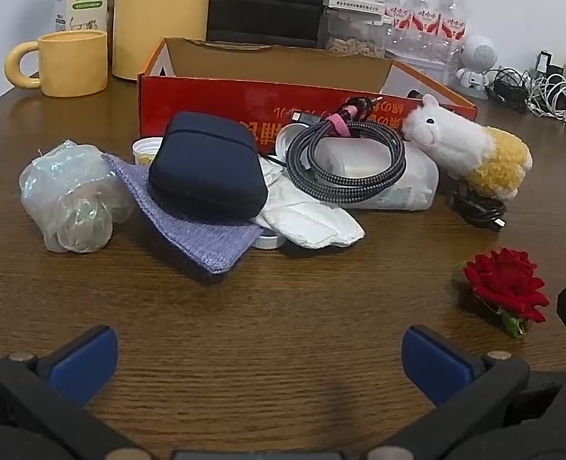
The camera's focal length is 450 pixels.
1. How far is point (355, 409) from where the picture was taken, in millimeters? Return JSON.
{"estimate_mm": 191}
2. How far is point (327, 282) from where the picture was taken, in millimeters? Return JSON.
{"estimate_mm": 267}
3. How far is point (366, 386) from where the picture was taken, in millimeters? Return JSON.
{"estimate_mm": 203}
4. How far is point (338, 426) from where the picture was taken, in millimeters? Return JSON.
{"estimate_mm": 182}
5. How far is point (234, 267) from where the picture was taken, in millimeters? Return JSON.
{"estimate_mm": 267}
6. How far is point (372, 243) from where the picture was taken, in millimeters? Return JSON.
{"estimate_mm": 311}
